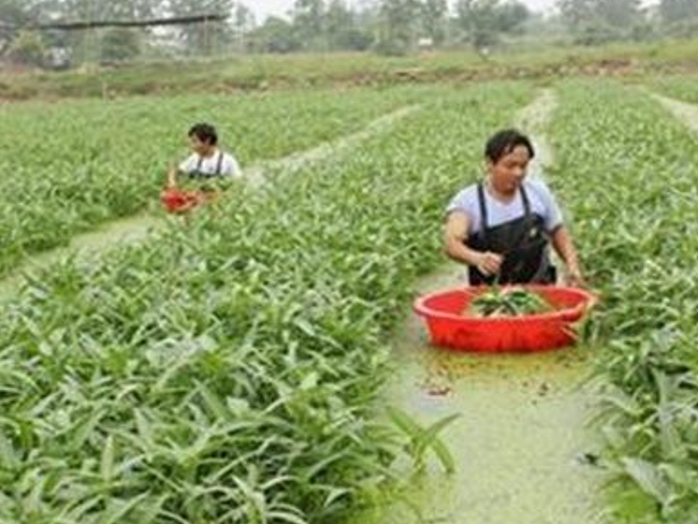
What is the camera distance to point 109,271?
5193mm

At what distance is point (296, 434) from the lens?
311 cm

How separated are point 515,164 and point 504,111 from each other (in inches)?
563

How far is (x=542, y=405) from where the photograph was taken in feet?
12.8

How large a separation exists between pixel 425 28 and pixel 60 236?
52.6 m

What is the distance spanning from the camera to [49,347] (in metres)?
3.68

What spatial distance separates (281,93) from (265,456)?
28.5 meters

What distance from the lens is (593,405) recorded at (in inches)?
150

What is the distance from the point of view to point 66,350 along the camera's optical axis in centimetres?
365

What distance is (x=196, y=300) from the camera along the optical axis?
443 centimetres

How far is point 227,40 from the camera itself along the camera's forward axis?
206ft

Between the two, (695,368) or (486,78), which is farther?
(486,78)

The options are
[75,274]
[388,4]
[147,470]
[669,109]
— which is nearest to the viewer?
[147,470]

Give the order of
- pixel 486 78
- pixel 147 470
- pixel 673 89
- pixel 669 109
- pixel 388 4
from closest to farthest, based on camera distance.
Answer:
pixel 147 470
pixel 669 109
pixel 673 89
pixel 486 78
pixel 388 4

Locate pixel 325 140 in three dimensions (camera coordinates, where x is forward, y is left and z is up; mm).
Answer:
(16013, 322, 1671)

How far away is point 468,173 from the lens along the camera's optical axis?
9307mm

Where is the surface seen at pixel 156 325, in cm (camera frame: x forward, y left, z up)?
(408, 67, -22)

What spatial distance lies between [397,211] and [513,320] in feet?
8.46

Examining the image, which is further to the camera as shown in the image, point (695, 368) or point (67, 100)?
point (67, 100)

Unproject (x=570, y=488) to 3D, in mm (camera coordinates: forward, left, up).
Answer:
(3142, -605, -621)

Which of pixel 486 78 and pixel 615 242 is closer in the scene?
pixel 615 242

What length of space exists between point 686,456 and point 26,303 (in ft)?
8.84

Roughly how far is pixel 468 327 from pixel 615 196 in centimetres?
278
